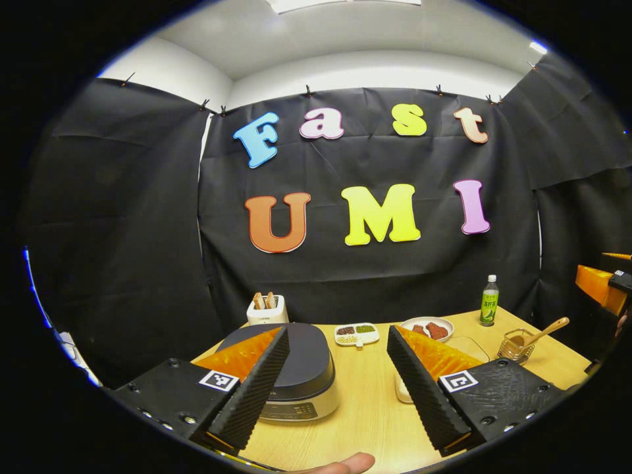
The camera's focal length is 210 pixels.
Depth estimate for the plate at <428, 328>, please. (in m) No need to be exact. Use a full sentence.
The plate at <428, 328> lies at roughly 0.57 m from the camera.

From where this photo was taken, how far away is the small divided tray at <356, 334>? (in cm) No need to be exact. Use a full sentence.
The range from the camera to the small divided tray at <356, 334> is 65 cm.

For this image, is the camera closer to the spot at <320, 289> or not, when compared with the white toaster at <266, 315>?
No.

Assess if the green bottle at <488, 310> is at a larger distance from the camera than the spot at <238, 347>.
Yes.

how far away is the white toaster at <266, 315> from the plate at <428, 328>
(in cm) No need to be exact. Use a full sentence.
The straight-line distance between the plate at <428, 328> and the white toaster at <266, 315> is 53 cm.

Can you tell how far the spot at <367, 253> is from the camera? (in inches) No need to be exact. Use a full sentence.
From the lens, the spot at <367, 253> is about 35 in away.

